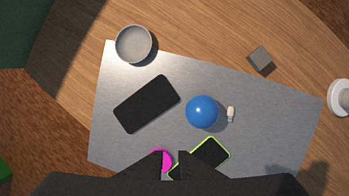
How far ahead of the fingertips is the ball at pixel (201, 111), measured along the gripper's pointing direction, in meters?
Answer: Around 0.211 meters.
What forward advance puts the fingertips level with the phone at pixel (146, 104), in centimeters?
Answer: Around 28.6 centimeters.
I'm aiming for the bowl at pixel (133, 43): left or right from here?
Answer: Left.
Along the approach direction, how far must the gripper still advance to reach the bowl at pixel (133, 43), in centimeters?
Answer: Around 31.2 centimeters.
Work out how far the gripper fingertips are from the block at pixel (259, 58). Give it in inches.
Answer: Around 11.6 inches.
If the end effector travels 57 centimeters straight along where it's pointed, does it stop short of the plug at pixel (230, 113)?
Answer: Nope.
